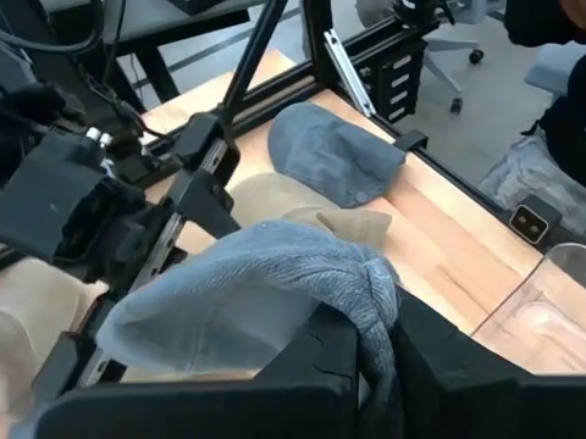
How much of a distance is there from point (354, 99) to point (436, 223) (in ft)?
0.90

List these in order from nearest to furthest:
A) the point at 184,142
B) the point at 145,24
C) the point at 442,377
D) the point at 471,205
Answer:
the point at 442,377
the point at 184,142
the point at 471,205
the point at 145,24

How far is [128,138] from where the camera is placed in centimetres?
58.6

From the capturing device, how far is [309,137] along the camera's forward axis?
22.98 inches

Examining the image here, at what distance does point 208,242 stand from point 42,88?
1.049 ft

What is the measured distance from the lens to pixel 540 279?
0.46 meters

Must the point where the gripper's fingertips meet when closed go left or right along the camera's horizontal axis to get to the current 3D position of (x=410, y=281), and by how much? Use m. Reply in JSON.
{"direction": "right", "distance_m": 0.128}

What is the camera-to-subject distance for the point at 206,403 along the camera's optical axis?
0.04 meters

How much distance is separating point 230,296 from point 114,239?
0.15 metres

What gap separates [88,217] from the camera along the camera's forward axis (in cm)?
21.0

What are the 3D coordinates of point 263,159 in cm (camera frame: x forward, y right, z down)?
(64.6, -4.7, -9.7)

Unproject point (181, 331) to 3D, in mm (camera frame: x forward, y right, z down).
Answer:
(116, -32, 32)

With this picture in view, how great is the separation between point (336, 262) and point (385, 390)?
0.03 m

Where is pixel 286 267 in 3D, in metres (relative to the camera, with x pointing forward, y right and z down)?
(0.089, -0.001, 0.011)

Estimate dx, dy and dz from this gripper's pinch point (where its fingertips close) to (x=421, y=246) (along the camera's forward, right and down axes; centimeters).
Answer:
(39.8, 15.0, 1.6)

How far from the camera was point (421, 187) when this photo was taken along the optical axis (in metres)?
0.56

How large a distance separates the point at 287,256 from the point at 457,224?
481 millimetres

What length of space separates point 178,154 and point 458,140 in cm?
163.9

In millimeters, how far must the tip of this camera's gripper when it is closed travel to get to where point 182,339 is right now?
54

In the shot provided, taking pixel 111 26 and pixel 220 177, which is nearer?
pixel 220 177

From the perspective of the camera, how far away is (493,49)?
77.60 inches

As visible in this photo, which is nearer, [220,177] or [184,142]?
[184,142]

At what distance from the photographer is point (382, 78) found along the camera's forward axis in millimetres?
784

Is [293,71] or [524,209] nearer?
[524,209]

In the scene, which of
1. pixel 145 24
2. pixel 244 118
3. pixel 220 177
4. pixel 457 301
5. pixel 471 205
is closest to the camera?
pixel 220 177

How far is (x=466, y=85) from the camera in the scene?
184.2 cm

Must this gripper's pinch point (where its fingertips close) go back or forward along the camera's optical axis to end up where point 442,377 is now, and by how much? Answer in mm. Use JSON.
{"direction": "back", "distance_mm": 52}
